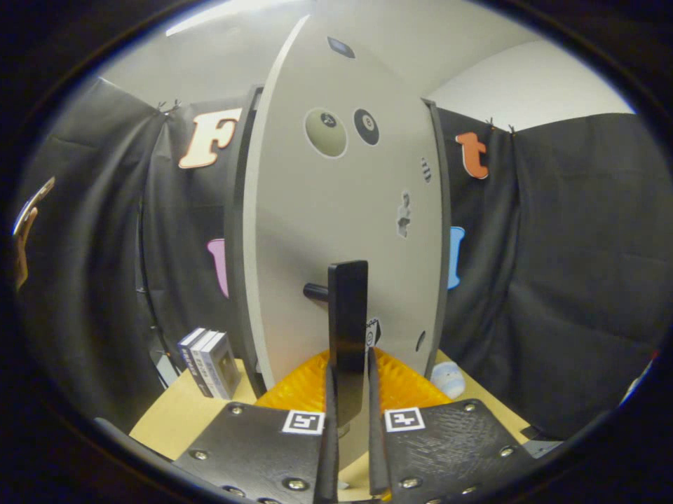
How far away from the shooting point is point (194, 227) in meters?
0.558

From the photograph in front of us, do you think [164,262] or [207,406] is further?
[164,262]

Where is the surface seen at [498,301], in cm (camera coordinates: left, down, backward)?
(-62.5, 21.5, -70.9)

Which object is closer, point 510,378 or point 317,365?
point 317,365

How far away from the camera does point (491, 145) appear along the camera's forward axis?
2.090 ft

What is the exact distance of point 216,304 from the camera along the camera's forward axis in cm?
58.6

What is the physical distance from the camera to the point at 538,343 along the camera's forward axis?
0.546 meters

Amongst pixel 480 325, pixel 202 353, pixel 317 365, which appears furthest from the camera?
pixel 480 325

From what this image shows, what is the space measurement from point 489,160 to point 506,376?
1.024 m

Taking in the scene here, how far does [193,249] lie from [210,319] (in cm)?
23.8

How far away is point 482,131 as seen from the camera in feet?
2.094

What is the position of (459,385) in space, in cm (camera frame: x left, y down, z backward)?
(-28.6, 36.4, -39.8)

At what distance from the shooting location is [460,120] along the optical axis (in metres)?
0.624

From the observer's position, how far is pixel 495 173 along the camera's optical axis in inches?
25.63

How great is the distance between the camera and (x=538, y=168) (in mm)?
576

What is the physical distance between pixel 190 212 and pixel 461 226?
2.733 ft

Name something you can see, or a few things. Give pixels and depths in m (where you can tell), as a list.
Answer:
- wooden tabletop (181,413)
- cabinet door (336,231)
- orange ribbed mat (301,388): 0.087 m
- black handle (348,315)

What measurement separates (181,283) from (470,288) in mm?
927
